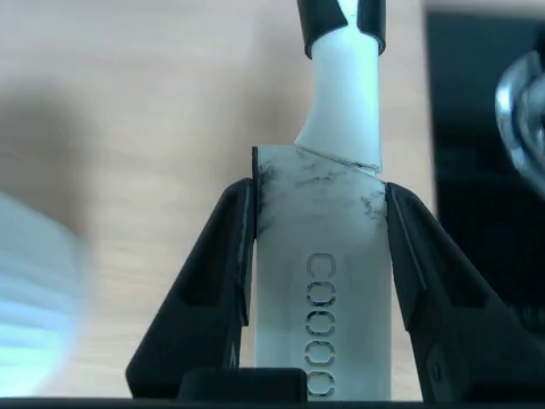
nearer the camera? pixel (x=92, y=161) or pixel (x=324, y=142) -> Pixel (x=324, y=142).
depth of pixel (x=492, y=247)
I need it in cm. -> ~32.4 centimetres.
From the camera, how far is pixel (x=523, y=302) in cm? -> ~30.5 centimetres.
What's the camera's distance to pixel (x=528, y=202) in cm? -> ~33.9 centimetres.
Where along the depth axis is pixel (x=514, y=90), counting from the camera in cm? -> ~39.3 centimetres.
